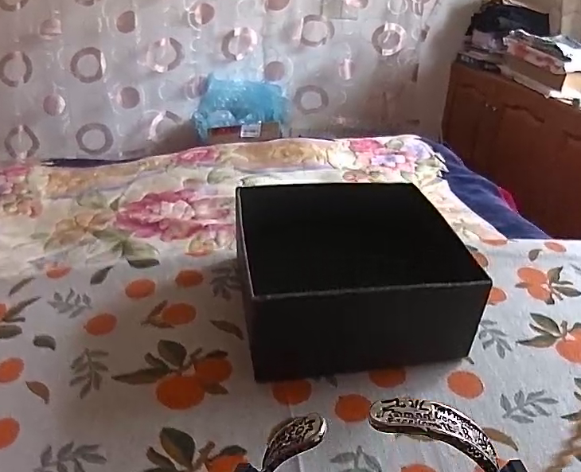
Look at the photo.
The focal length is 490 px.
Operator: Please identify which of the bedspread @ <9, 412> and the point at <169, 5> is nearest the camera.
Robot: bedspread @ <9, 412>
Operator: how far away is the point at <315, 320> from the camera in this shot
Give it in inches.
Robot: 9.3
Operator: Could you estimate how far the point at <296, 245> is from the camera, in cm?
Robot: 34.7
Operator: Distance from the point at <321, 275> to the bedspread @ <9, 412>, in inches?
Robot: 8.7
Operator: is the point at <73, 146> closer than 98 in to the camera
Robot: Yes
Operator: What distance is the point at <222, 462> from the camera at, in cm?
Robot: 20.8
